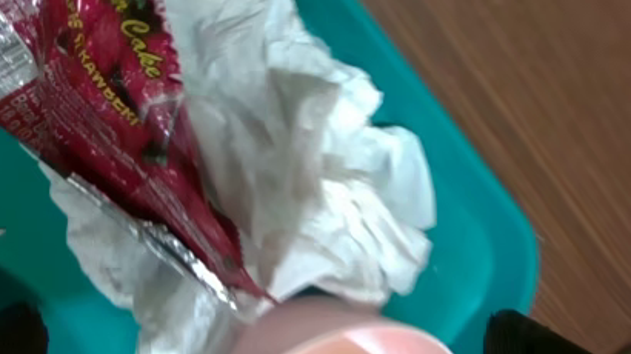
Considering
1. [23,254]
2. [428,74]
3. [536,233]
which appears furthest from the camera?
[536,233]

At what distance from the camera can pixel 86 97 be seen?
0.415ft

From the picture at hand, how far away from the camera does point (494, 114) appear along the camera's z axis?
0.242m

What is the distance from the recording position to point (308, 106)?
170 mm

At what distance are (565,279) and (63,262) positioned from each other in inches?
10.31

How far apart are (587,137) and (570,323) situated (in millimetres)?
111

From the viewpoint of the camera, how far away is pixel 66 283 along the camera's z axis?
16.7 centimetres

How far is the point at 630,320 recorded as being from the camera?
33.7cm

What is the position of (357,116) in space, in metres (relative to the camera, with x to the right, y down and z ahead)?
(0.015, -0.023, 0.187)

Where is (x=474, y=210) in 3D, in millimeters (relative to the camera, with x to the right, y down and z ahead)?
(73, 15, 242)

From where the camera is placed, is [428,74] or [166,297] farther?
[428,74]

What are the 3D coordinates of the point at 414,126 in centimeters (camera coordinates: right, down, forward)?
(4.1, -2.1, 21.4)

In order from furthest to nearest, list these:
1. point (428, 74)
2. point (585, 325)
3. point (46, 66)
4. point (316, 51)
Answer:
1. point (585, 325)
2. point (428, 74)
3. point (316, 51)
4. point (46, 66)

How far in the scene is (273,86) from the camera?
0.174m

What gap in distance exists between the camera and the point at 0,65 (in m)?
0.126

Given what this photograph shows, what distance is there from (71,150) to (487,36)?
7.16 inches

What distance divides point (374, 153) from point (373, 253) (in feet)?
0.129

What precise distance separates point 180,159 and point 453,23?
0.462 ft

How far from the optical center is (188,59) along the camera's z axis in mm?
164

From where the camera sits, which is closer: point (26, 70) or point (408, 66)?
point (26, 70)

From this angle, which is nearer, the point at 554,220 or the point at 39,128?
the point at 39,128

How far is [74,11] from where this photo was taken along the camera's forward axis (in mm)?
121
